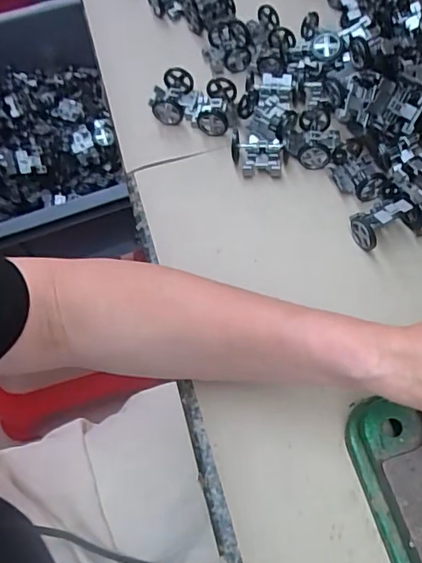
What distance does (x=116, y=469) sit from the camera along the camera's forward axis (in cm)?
46.1

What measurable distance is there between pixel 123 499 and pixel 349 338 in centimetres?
29.5

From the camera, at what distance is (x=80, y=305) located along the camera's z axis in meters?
0.316

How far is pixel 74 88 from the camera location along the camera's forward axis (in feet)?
2.663

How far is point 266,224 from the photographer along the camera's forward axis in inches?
17.24

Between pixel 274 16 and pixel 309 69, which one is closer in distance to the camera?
pixel 309 69

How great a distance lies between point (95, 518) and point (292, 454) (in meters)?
0.215

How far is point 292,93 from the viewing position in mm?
468

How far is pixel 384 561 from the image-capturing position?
0.282m

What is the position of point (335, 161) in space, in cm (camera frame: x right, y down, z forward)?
(10.7, -10.2, 42.2)

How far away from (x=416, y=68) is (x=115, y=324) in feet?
1.036

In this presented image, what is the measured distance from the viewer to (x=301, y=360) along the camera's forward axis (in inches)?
10.62

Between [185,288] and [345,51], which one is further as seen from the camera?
[345,51]

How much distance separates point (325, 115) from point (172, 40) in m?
0.296

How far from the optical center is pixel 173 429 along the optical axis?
0.471 metres

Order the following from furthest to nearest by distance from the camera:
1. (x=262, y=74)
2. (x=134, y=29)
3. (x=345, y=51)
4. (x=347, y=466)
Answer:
(x=134, y=29), (x=262, y=74), (x=345, y=51), (x=347, y=466)

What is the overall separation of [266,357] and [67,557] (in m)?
0.240

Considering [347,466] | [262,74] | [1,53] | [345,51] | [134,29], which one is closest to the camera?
[347,466]

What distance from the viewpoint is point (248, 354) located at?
285 millimetres

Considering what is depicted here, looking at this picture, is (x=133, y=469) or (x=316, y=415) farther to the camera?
(x=133, y=469)

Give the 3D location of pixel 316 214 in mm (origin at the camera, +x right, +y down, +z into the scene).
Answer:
(91, -56, 421)

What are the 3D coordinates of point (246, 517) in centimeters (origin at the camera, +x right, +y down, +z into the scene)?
(2.4, 14.2, 30.8)

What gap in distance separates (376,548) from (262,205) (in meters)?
0.272
